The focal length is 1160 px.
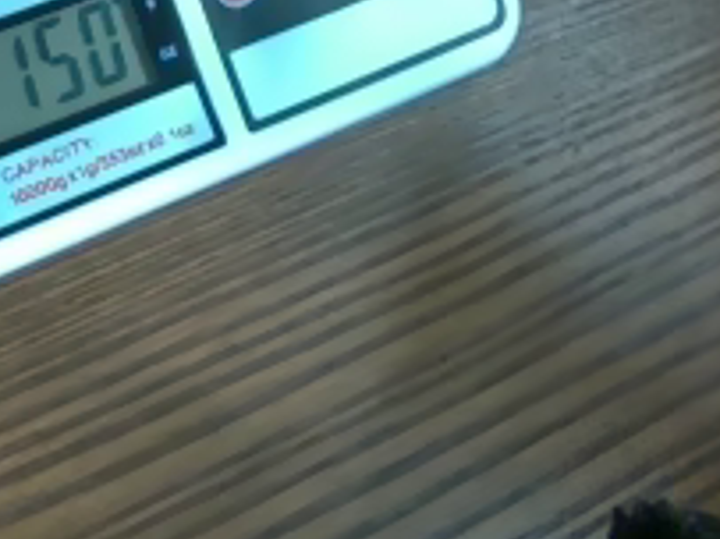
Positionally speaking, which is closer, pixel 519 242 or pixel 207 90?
pixel 207 90

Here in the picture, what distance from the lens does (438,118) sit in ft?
0.88

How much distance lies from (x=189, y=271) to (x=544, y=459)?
0.09 meters

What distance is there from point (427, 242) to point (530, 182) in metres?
0.03

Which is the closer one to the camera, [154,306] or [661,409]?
[154,306]

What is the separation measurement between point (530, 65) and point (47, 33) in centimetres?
12.0

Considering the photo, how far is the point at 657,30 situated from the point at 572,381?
8.9 centimetres

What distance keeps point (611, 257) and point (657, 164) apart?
0.087ft

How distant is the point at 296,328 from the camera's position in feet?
0.81

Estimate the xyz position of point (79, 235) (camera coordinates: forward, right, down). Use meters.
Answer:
(0.214, -0.053, -0.006)

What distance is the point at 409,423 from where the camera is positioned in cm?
25.8

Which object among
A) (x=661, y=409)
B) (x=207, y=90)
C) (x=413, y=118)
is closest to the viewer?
(x=207, y=90)

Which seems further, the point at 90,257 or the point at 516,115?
the point at 516,115

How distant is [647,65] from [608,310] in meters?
0.06

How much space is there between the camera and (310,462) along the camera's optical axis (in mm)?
247

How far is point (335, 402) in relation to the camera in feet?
0.82

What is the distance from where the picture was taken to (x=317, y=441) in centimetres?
24.8

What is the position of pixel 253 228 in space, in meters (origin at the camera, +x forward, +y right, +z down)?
(0.245, -0.023, -0.009)

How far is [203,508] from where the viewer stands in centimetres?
23.6

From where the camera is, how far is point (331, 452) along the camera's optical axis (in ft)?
0.82

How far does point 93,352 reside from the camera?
22.7 centimetres

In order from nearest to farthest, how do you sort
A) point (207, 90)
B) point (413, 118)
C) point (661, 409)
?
point (207, 90) → point (413, 118) → point (661, 409)

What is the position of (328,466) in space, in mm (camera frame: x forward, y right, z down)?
(249, -8, 41)
